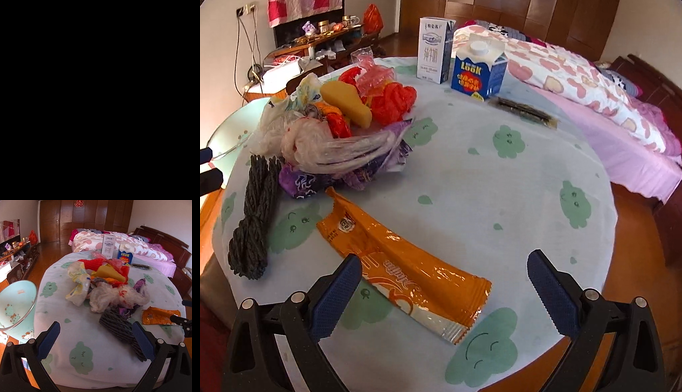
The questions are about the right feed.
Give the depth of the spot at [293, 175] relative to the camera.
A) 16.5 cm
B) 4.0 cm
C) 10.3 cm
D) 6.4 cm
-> A
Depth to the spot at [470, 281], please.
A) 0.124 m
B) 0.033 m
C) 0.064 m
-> A
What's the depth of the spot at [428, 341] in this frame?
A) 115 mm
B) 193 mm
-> A
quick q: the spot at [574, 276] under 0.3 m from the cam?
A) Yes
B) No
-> A
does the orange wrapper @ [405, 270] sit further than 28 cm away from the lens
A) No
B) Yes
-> A
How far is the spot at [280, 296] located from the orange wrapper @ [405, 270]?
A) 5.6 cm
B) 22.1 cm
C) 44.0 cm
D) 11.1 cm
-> D
